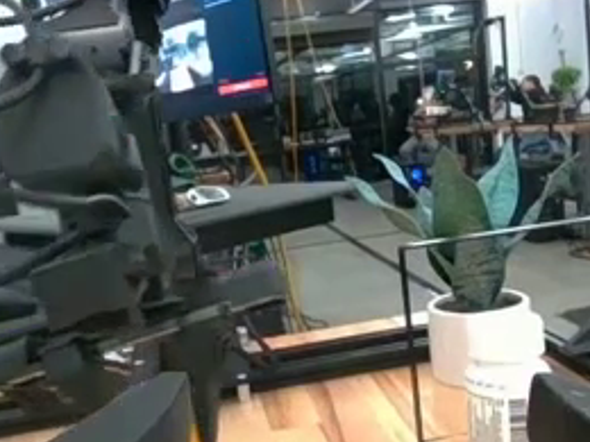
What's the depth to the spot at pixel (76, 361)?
400 mm.
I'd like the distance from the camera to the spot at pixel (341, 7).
5133 mm.
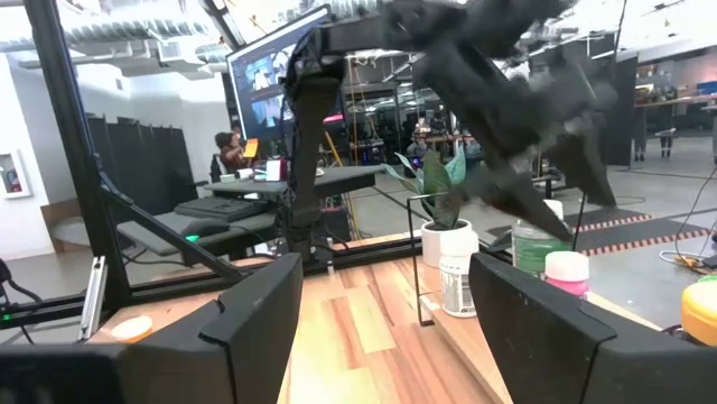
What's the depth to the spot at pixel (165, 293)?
712 mm.
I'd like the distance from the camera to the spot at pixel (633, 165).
4617 mm.
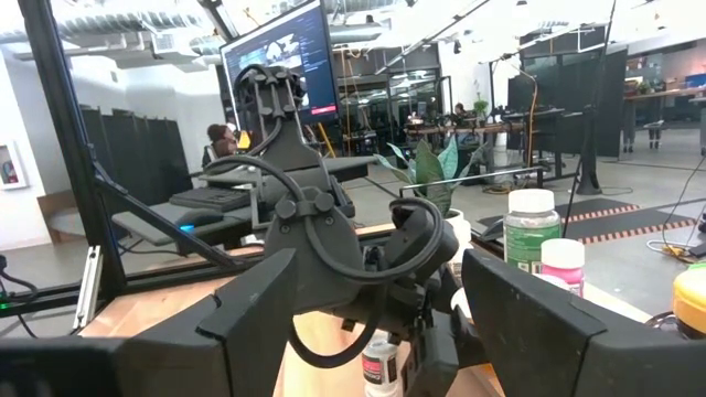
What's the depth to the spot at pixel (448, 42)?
4810 mm.
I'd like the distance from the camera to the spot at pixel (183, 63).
4586 mm.
